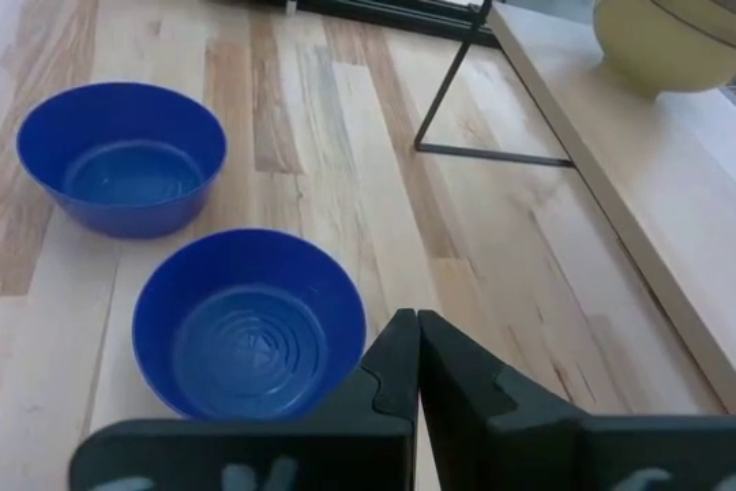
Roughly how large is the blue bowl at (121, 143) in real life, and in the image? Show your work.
Real size ≈ 12.1 cm
Opposite edges: (30, 112), (206, 194)
Size in the image = sqrt((206 - 30)^2 + (194 - 112)^2) = 194 px
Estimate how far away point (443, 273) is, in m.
0.35
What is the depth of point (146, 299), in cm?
22.7
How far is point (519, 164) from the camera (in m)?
0.48
